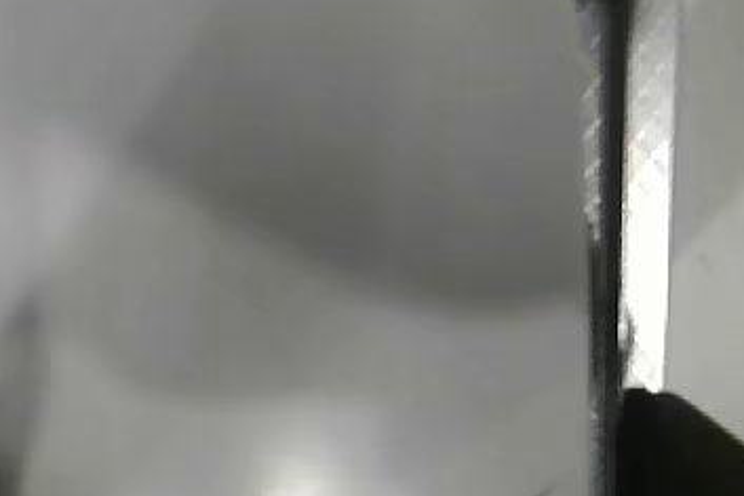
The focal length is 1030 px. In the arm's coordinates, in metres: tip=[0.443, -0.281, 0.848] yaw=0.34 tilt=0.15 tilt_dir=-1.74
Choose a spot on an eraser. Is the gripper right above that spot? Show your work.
Eraser: pixel (281, 370)
Going straight down, the gripper lands at: (315, 461)
Gap right in the picture ≈ -0.002 m
Gap up in the picture ≈ 0.025 m
Picture right, in the arm's axes = (cos(yaw), sin(yaw)) = (cos(0.34), sin(0.34)) = (0.943, 0.333)
Picture up, in the arm's axes = (-sin(yaw), cos(yaw)) = (-0.333, 0.943)
Move = gap right × picture right + gap up × picture up = -0.002 × (0.943, 0.333) + 0.025 × (-0.333, 0.943) = (-0.010, 0.023) m
Target = tip + move = (0.443, -0.281) + (-0.010, 0.023) = (0.433, -0.258) m
Distance to move = √((-0.010)² + 0.023²) = 0.025 m
Lined up (within 0.02 m)? 0.025 ≥ 0.02, so no
